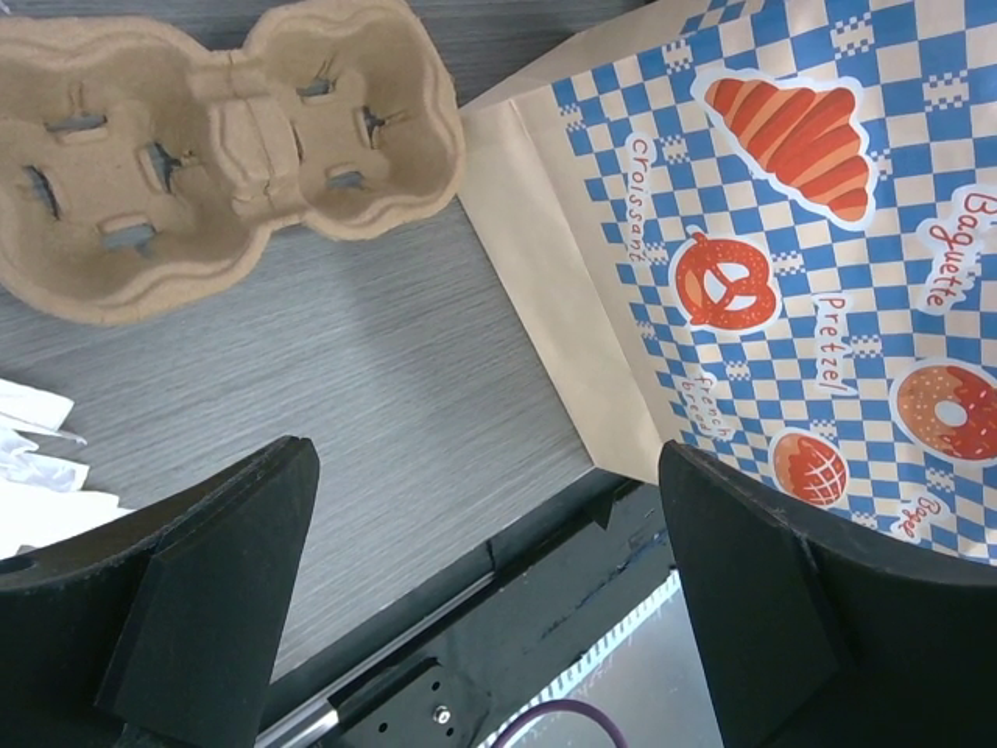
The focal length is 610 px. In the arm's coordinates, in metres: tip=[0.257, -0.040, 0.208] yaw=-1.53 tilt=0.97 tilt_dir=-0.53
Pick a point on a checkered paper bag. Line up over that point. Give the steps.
Checkered paper bag: pixel (732, 201)
Going straight down, the gripper lands at: (242, 380)
Error right in the picture ≈ 0.148 m
Error up in the picture ≈ 0.079 m
Picture right, in the arm's axes = (cos(yaw), sin(yaw)) = (cos(-1.53), sin(-1.53)) = (0.041, -0.999)
Picture up, in the arm's axes = (-sin(yaw), cos(yaw)) = (0.999, 0.041)
Move = error right × picture right + error up × picture up = 0.148 × (0.041, -0.999) + 0.079 × (0.999, 0.041) = (0.085, -0.145) m
New position = tip + move = (0.257, -0.040) + (0.085, -0.145) = (0.342, -0.185) m
Length of the move = √(0.085² + (-0.145)²) = 0.168 m
Already lined up (within 0.02 m)? 0.168 ≥ 0.02, so no
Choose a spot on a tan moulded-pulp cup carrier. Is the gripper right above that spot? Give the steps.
Tan moulded-pulp cup carrier: pixel (158, 155)
Going straight down, the gripper lands at: (242, 380)
Error right in the picture ≈ -0.033 m
Error up in the picture ≈ 0.103 m
Picture right, in the arm's axes = (cos(yaw), sin(yaw)) = (cos(-1.53), sin(-1.53)) = (0.041, -0.999)
Picture up, in the arm's axes = (-sin(yaw), cos(yaw)) = (0.999, 0.041)
Move = error right × picture right + error up × picture up = -0.033 × (0.041, -0.999) + 0.103 × (0.999, 0.041) = (0.102, 0.037) m
New position = tip + move = (0.257, -0.040) + (0.102, 0.037) = (0.359, -0.003) m
Length of the move = √(0.102² + 0.037²) = 0.109 m
Lined up (within 0.02 m)? 0.109 ≥ 0.02, so no
